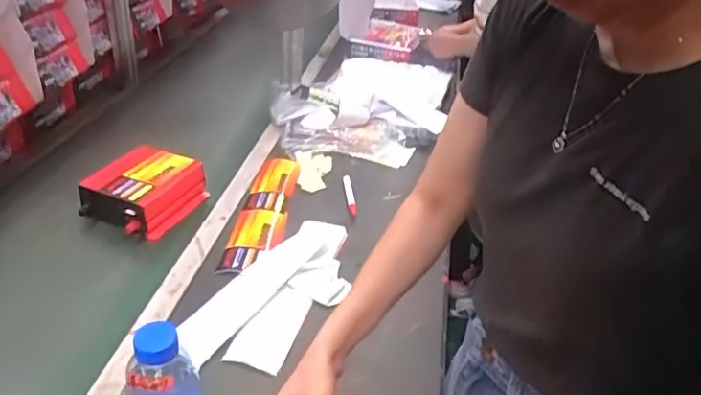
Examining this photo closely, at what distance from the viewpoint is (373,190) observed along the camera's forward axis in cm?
114.3

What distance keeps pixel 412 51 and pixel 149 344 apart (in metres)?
1.23

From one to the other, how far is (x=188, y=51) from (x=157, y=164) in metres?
0.79

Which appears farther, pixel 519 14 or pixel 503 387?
pixel 503 387

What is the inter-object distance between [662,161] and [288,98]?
3.424 ft

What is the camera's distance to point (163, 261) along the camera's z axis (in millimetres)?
994

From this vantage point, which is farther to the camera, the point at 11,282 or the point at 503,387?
the point at 11,282

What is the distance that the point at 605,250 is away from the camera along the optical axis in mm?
400

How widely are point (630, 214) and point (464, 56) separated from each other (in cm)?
111.8

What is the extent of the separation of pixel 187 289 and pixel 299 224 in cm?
24.3

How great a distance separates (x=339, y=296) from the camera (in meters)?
0.87

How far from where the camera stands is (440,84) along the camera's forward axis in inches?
62.19

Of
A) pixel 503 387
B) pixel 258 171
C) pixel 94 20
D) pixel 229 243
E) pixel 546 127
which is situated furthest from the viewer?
pixel 94 20

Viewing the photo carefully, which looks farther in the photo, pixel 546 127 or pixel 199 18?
pixel 199 18

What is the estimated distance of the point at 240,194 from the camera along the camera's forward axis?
1.08m

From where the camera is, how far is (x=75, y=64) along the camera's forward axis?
4.105 ft

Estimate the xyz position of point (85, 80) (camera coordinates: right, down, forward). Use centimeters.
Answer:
(-57.5, -25.5, 127.0)

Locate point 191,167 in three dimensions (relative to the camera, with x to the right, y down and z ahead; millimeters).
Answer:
(-279, -53, 1024)

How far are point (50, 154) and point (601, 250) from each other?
1.19 m

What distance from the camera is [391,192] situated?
45.22 inches

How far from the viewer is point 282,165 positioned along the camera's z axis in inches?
46.10

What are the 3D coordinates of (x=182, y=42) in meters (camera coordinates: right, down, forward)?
(-0.477, -0.439, 1.660)

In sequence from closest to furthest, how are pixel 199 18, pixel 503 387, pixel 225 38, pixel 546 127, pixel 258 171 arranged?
pixel 546 127 < pixel 503 387 < pixel 258 171 < pixel 199 18 < pixel 225 38
